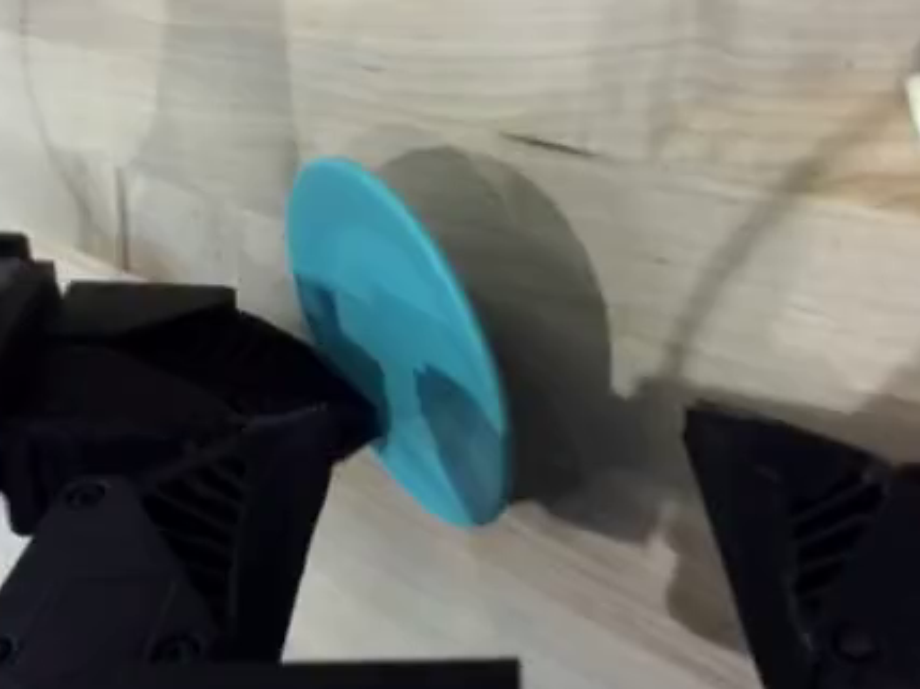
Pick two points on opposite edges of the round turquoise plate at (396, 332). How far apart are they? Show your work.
Physical size ≈ 11.3 cm
Edges: (304, 167), (500, 511)
Apparent size = √((500 − 304)² + (511 − 167)²) = 396 px
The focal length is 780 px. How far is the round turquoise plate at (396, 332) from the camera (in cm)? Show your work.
Depth = focal length × physical size ÷ apparent size = 780 × 11.3 ÷ 396 = 22.3 cm
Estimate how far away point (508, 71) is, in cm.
21.7
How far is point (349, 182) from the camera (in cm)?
20.7
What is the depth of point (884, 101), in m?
0.166
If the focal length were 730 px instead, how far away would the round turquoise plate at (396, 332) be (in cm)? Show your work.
Depth = focal length × physical size ÷ apparent size = 730 × 11.3 ÷ 396 = 20.8 cm
